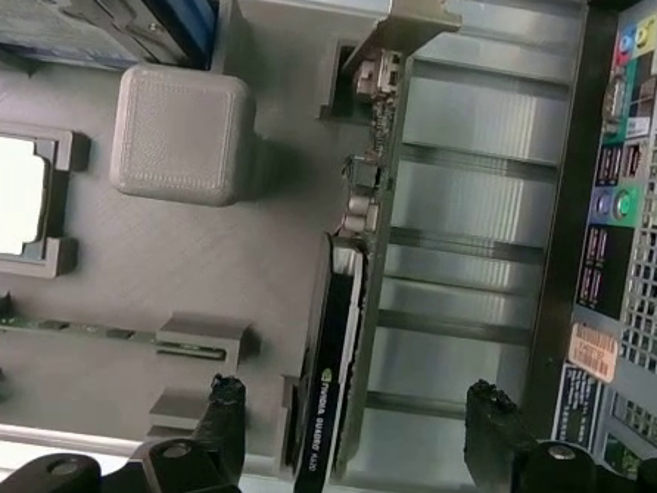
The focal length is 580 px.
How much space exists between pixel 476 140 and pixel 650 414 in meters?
0.14

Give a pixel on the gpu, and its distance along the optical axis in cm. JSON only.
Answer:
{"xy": [335, 361], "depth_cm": 19.5}

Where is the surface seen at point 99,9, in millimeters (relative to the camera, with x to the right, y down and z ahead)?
(-67, -69, 165)

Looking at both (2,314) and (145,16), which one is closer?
(145,16)

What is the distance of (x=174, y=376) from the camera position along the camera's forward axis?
27.1cm

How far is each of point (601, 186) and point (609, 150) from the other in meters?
0.01

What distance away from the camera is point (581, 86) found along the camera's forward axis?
25.2 cm

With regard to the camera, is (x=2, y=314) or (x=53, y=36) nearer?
(x=53, y=36)

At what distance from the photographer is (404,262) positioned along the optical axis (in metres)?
0.28

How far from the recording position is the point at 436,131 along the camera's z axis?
0.27 m

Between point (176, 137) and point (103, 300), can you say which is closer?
point (176, 137)

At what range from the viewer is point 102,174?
0.865 feet

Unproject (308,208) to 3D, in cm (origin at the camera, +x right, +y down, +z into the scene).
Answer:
(-0.9, -1.8, 26.8)

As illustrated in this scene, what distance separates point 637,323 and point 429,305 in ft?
0.30

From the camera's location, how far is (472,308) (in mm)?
280

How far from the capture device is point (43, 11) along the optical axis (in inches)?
6.78

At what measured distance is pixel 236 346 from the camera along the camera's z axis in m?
0.25
